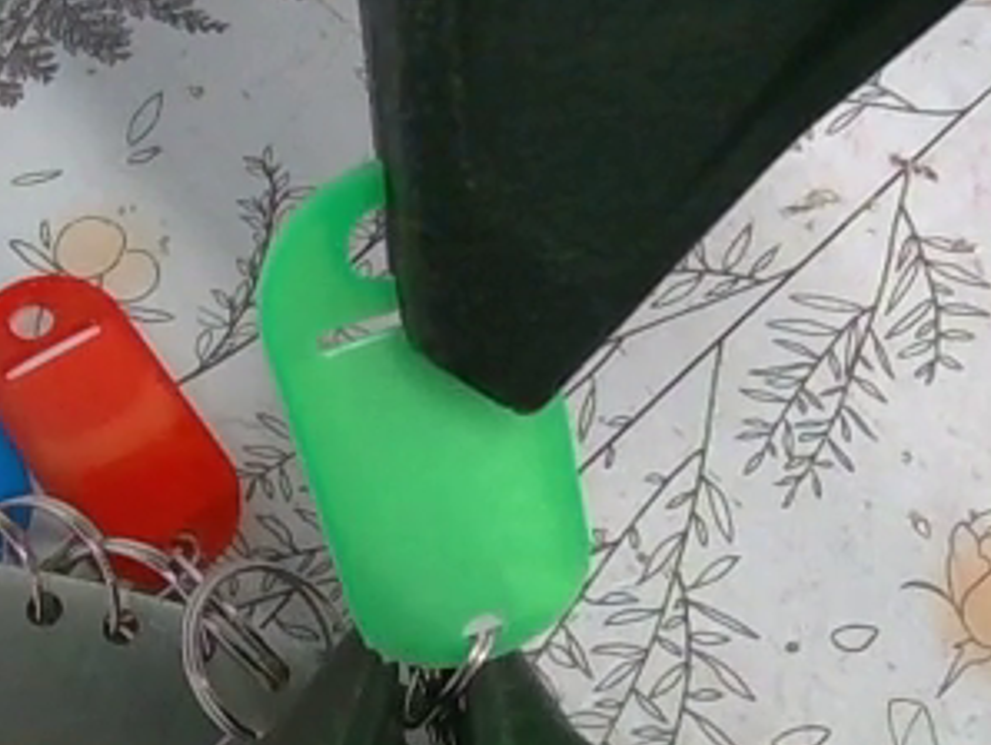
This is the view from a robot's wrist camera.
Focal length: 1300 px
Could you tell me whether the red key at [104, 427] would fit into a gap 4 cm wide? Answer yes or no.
yes
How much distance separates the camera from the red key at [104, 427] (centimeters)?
I'd say 17 cm.
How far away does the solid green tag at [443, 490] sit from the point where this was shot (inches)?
4 in from the camera.
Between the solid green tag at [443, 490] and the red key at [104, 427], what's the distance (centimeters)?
It comes to 7 cm.
